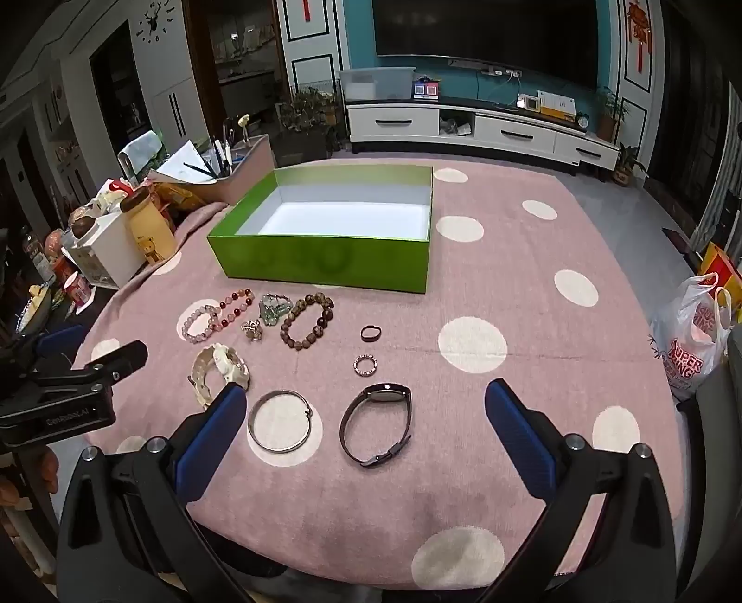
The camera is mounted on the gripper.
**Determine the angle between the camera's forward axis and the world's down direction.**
about 42 degrees

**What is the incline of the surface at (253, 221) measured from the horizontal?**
about 87 degrees

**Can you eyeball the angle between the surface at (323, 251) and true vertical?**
about 1 degree

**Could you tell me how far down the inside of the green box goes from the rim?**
about 0.07 meters

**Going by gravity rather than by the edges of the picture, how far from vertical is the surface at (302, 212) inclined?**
about 89 degrees

